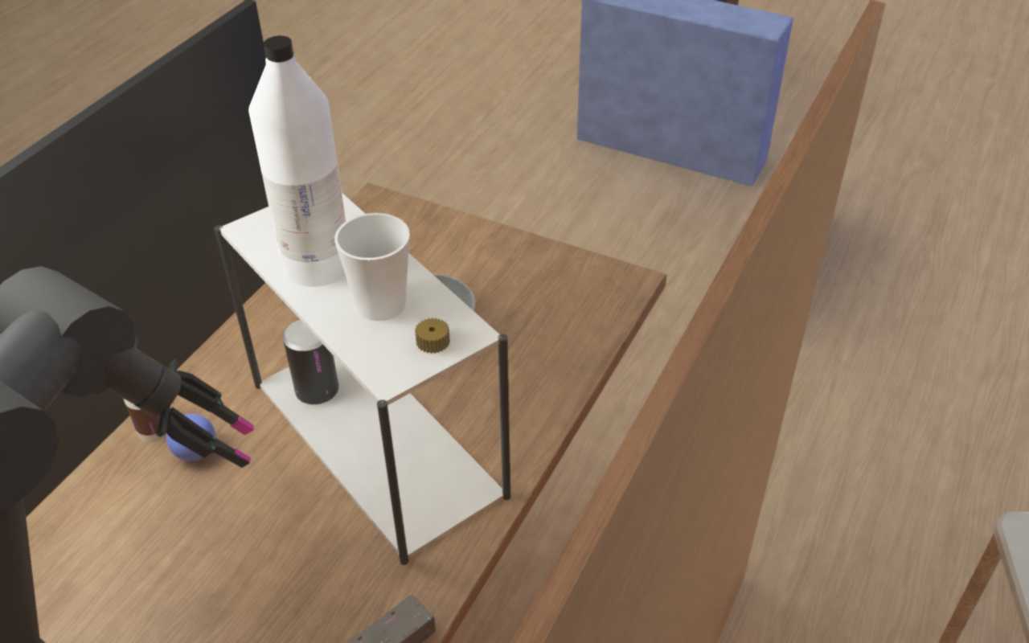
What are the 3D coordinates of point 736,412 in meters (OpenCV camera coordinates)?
(0.264, 0.108, 1.261)

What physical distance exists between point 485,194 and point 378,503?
190.6 centimetres

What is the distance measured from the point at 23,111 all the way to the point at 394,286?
2902mm

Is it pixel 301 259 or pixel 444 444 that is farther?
pixel 444 444

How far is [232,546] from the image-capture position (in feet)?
4.608

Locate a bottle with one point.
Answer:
(298,167)

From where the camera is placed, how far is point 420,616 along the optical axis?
128.6cm

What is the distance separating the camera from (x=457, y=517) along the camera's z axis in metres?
1.426

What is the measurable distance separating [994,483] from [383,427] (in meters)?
1.763

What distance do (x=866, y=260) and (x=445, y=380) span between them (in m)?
1.781

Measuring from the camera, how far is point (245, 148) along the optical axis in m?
1.956

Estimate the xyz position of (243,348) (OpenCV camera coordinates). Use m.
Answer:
(-0.429, 0.043, 1.677)

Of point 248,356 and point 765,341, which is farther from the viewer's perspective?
point 248,356

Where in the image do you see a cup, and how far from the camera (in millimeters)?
(377, 275), 1211 millimeters

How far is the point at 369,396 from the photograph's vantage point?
5.208ft

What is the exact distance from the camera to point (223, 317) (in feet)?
6.741

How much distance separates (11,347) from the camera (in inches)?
40.95

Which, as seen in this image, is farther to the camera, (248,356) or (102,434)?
(102,434)

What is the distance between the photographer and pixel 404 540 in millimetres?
1348
